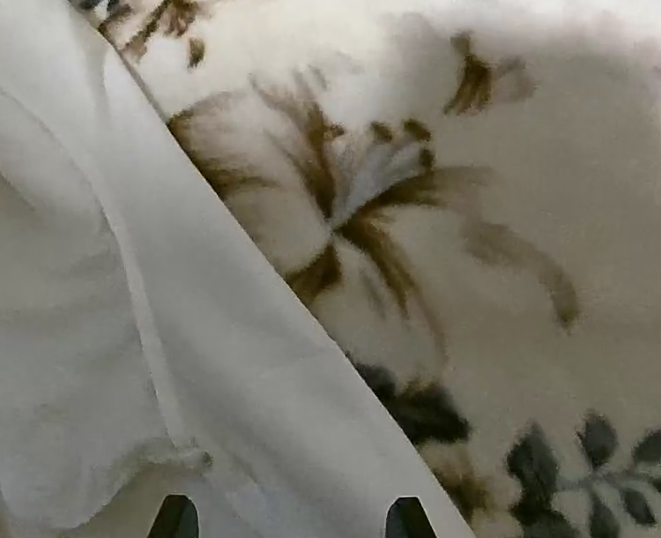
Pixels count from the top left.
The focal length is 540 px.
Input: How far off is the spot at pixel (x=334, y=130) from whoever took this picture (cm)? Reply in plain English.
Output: Roughly 18.4 centimetres from the viewpoint.
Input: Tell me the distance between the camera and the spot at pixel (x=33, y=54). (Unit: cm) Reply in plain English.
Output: The depth is 21.6 centimetres.
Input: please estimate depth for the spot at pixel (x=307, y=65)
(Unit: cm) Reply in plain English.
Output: 18.7 centimetres.
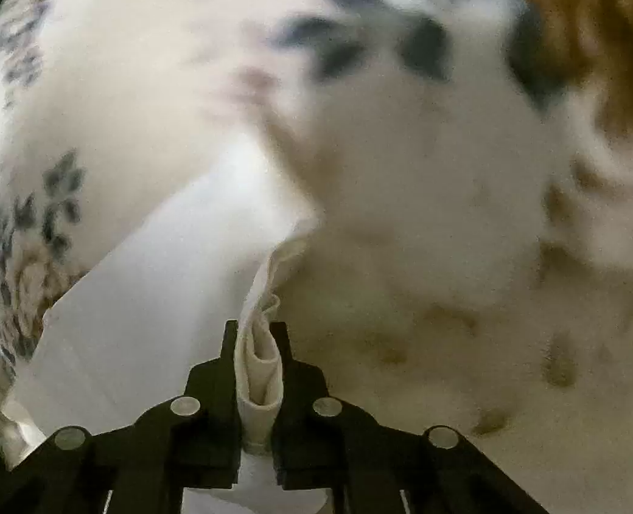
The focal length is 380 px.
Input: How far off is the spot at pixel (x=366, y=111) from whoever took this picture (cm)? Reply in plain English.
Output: Roughly 9.9 centimetres from the viewpoint.
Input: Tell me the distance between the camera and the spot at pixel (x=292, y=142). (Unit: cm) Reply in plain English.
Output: The depth is 10.8 centimetres.
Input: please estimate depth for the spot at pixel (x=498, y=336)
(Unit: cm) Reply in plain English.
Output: 9.2 centimetres.
